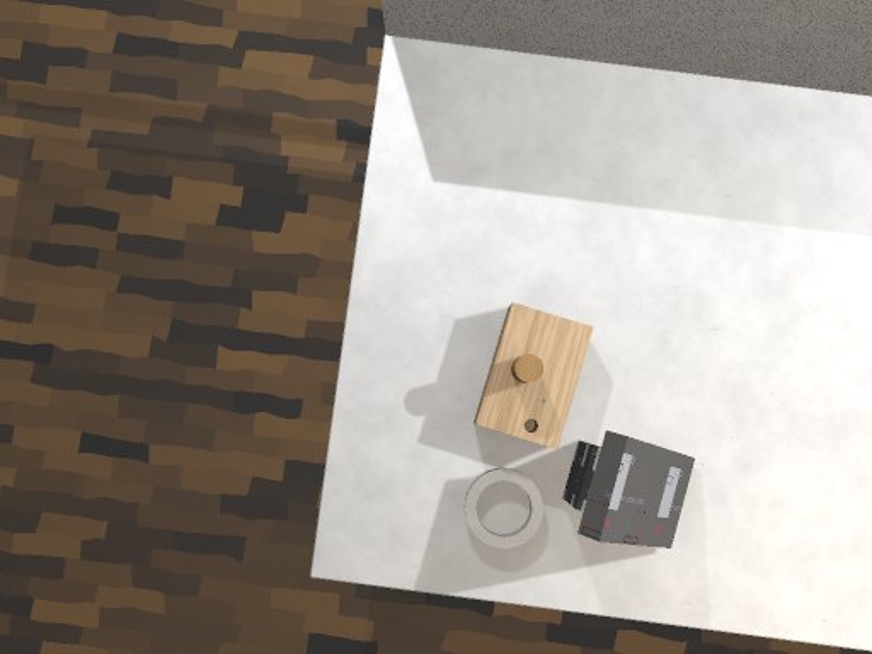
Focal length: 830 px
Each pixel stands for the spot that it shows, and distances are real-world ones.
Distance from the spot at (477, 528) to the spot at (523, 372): 238 millimetres
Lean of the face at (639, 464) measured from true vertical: 39°
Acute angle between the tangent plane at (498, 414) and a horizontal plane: 0°
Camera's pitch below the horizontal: 86°
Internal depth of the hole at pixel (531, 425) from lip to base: 36 millimetres
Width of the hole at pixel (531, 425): 18 millimetres
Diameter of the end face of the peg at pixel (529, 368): 36 millimetres
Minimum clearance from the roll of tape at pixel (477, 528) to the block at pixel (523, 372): 45 millimetres
